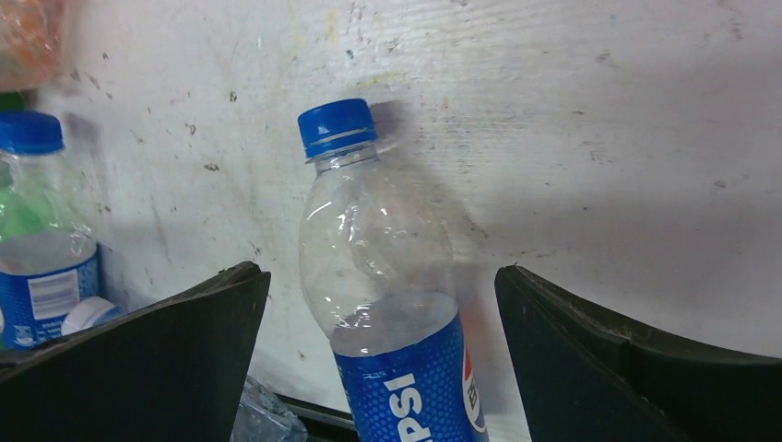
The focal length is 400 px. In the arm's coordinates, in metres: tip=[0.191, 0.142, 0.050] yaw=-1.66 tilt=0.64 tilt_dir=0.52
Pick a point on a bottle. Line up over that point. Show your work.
Bottle: at (375, 257)
Spot straight below the gripper: (399, 248)
Error right in the image: about -0.009 m
Error up in the image: about -0.004 m
Image right, in the arm's axes = (cos(yaw), sin(yaw)) = (cos(-1.66), sin(-1.66)) = (-0.089, -0.996)
Image up, in the arm's axes = (-sin(yaw), cos(yaw)) = (0.996, -0.089)
Move = error right * image right + error up * image up = -0.009 * (-0.089, -0.996) + (-0.004) * (0.996, -0.089) = (-0.003, 0.009) m
New position = tip + move = (0.191, 0.142) + (-0.003, 0.009) = (0.188, 0.151) m
Length of the move = sqrt((-0.003)^2 + 0.009^2) = 0.009 m
Lined up already (within 0.02 m)? 0.009 < 0.02, so yes
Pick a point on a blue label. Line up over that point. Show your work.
Blue label: at (411, 391)
Spot straight below the gripper: (399, 248)
Error right in the image: about 0.016 m
Error up in the image: about -0.047 m
Image right, in the arm's axes = (cos(yaw), sin(yaw)) = (cos(-1.66), sin(-1.66)) = (-0.089, -0.996)
Image up, in the arm's axes = (-sin(yaw), cos(yaw)) = (0.996, -0.089)
Move = error right * image right + error up * image up = 0.016 * (-0.089, -0.996) + (-0.047) * (0.996, -0.089) = (-0.048, -0.012) m
New position = tip + move = (0.191, 0.142) + (-0.048, -0.012) = (0.143, 0.130) m
Length of the move = sqrt((-0.048)^2 + (-0.012)^2) = 0.049 m
Lined up already (within 0.02 m)? 0.049 >= 0.02, so no
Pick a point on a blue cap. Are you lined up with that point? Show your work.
Blue cap: at (337, 119)
Spot straight below the gripper: (399, 248)
Error right in the image: about -0.026 m
Error up in the image: about 0.051 m
Image right, in the arm's axes = (cos(yaw), sin(yaw)) = (cos(-1.66), sin(-1.66)) = (-0.089, -0.996)
Image up, in the arm's axes = (-sin(yaw), cos(yaw)) = (0.996, -0.089)
Move = error right * image right + error up * image up = -0.026 * (-0.089, -0.996) + 0.051 * (0.996, -0.089) = (0.053, 0.021) m
New position = tip + move = (0.191, 0.142) + (0.053, 0.021) = (0.244, 0.163) m
Length of the move = sqrt(0.053^2 + 0.021^2) = 0.057 m
Lined up (within 0.02 m)? 0.057 >= 0.02, so no
